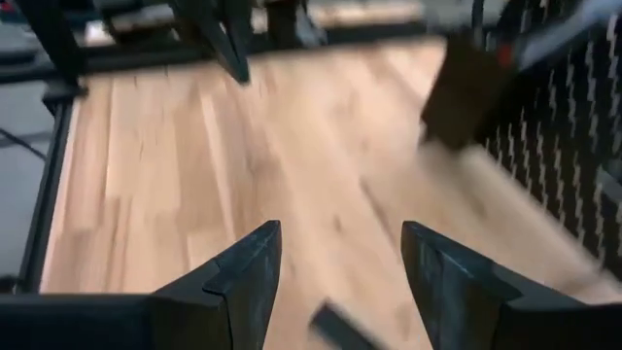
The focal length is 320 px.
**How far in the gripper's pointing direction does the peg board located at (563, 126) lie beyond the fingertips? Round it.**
The forward distance from the fingertips along the gripper's axis to the peg board located at (563, 126) is 24 cm.

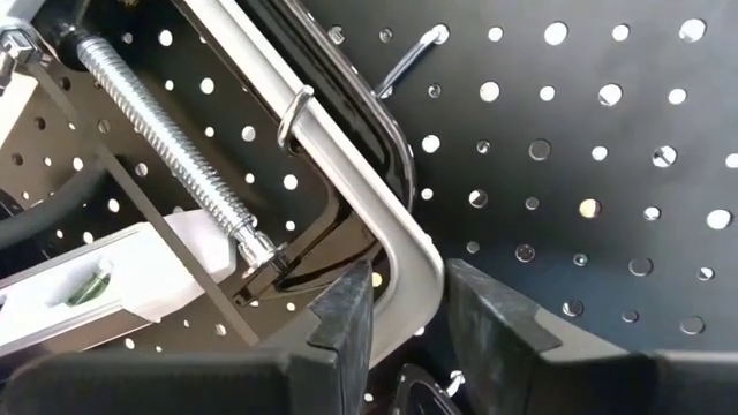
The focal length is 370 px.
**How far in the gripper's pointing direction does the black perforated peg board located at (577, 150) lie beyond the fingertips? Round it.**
The forward distance from the fingertips along the gripper's axis to the black perforated peg board located at (577, 150) is 2 cm.

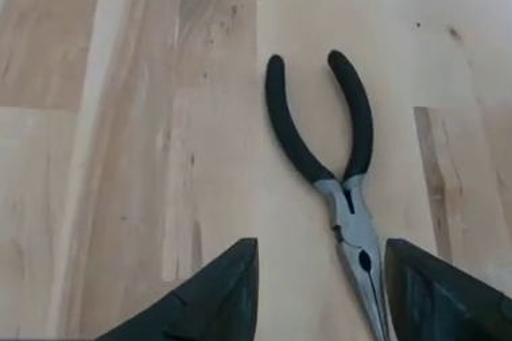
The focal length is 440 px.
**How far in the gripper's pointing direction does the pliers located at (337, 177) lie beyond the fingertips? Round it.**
The forward distance from the fingertips along the gripper's axis to the pliers located at (337, 177) is 12 cm.

